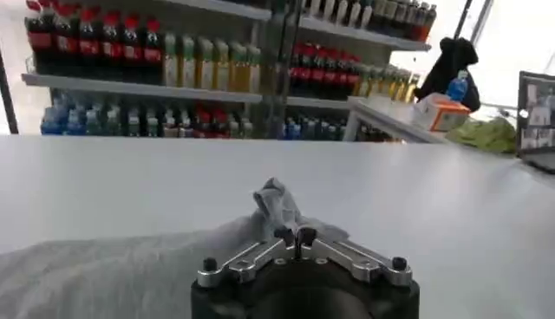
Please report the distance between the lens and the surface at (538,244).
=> 41.9 cm
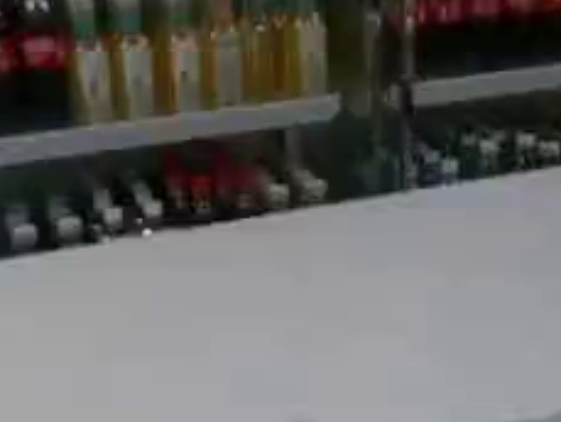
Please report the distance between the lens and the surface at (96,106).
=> 127.4 cm
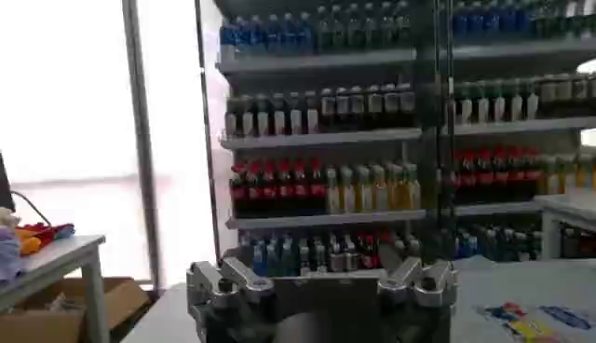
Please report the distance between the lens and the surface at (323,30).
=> 136.1 cm
